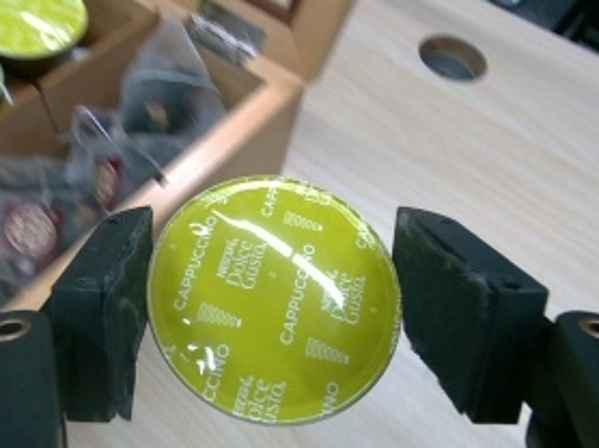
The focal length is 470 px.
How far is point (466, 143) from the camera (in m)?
0.294
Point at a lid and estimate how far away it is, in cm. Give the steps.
Position in the image: (274, 296)
Edges: (149, 300), (399, 300)
Apparent span = 399 - 149 = 250 px
Real span ≈ 4.5 cm
Depth = focal length * real span / apparent span = 470 * 4.5 / 250 = 8.5 cm
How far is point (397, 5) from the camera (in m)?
0.365
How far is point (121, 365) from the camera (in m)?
0.074
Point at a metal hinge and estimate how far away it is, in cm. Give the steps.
Position in the image: (218, 29)
Edges: (215, 50), (235, 15)
Apparent span = sqrt((235 - 215)^2 + (50 - 15)^2) = 40 px
Real span ≈ 1.9 cm
Depth = focal length * real span / apparent span = 470 * 1.9 / 40 = 22.3 cm
